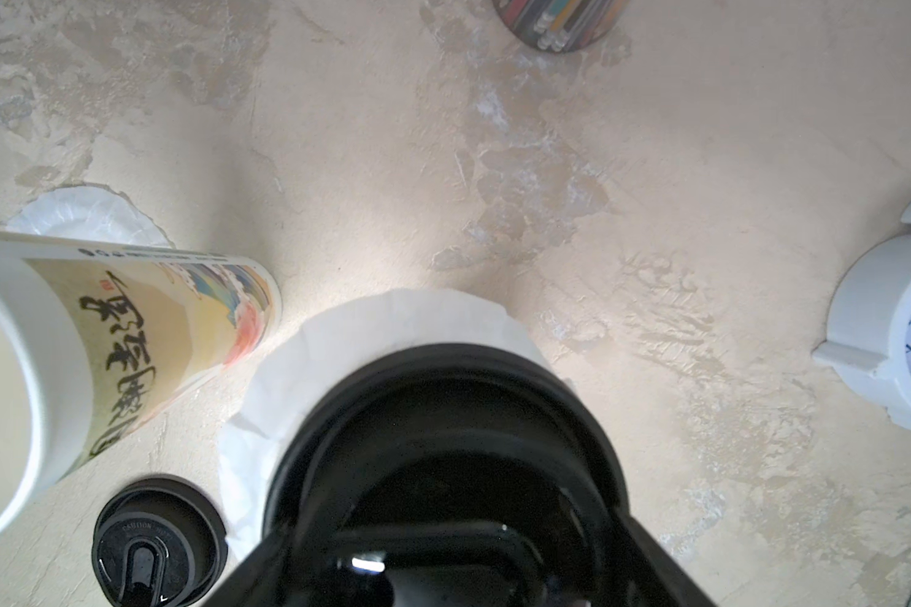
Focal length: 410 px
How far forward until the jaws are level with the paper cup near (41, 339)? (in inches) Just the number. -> 1.2
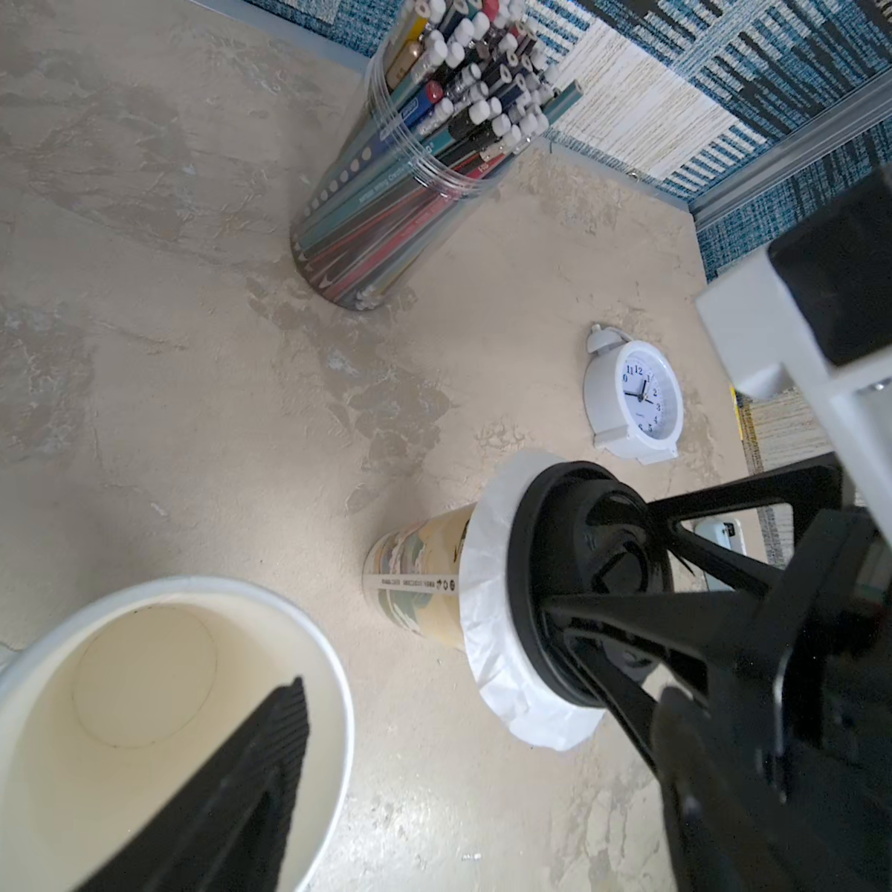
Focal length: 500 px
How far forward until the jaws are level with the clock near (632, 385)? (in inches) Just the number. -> 15.8
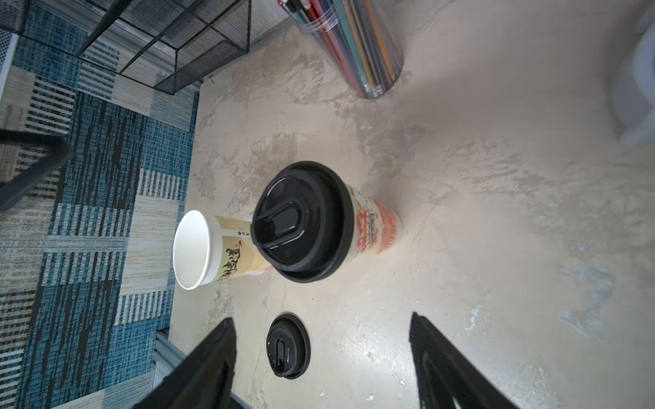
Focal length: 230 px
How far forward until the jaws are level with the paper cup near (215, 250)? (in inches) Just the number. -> 5.8
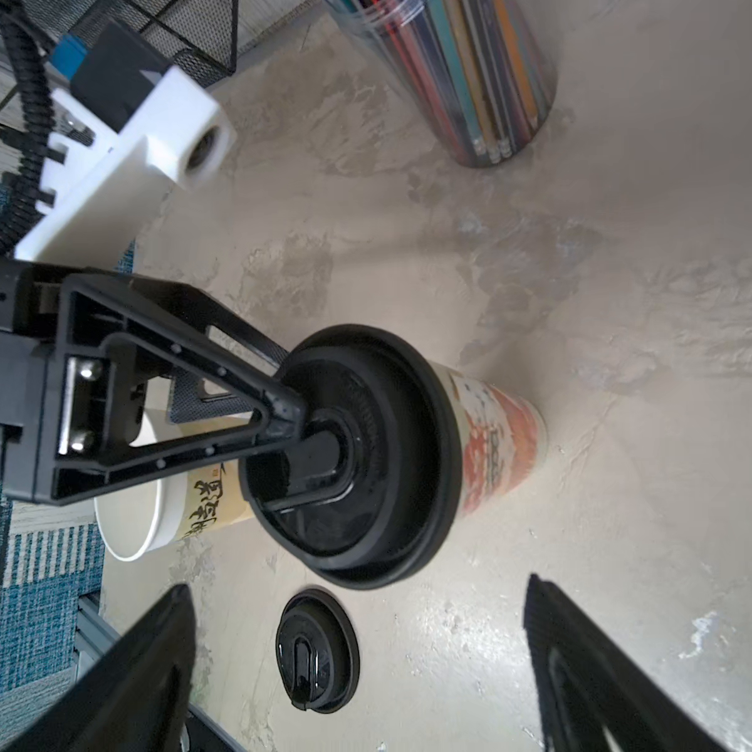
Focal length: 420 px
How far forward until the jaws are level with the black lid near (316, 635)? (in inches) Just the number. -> 6.4
